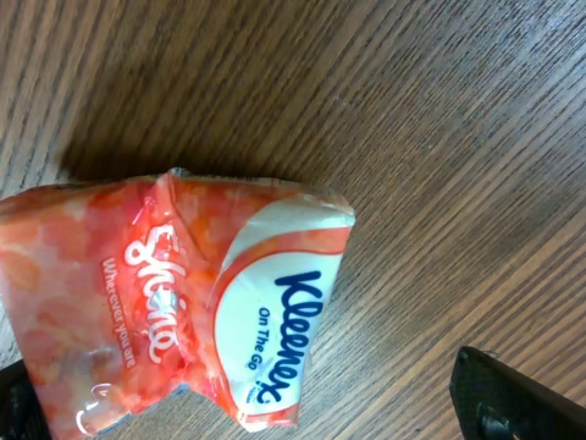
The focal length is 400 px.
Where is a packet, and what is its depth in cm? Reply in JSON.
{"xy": [162, 273], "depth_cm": 8.1}
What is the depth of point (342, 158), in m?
0.10
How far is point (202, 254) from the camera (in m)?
0.07
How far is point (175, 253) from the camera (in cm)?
7.8
